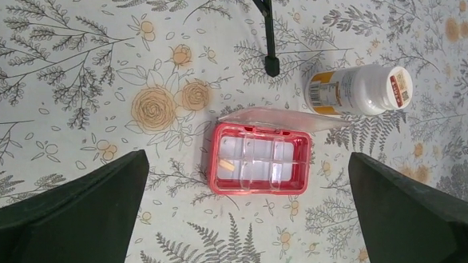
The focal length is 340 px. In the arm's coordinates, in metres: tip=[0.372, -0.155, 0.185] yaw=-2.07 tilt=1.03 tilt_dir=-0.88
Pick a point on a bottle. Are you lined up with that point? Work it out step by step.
Bottle: pixel (368, 89)
Spot straight below the gripper: (143, 145)
Offset right in the picture ≈ 0.179 m
Offset up in the picture ≈ 0.052 m
Picture right, in the arm's axes = (cos(yaw), sin(yaw)) = (cos(-2.07), sin(-2.07)) = (-0.479, -0.878)
Picture up, in the arm's axes = (-sin(yaw), cos(yaw)) = (0.878, -0.479)
Move = offset right * picture right + offset up * picture up = 0.179 * (-0.479, -0.878) + 0.052 * (0.878, -0.479) = (-0.040, -0.182) m
Goal = tip + move = (0.372, -0.155) + (-0.040, -0.182) = (0.332, -0.337) m
Distance to move = sqrt((-0.040)^2 + (-0.182)^2) = 0.186 m
Lined up (within 0.02 m)? 0.186 >= 0.02, so no
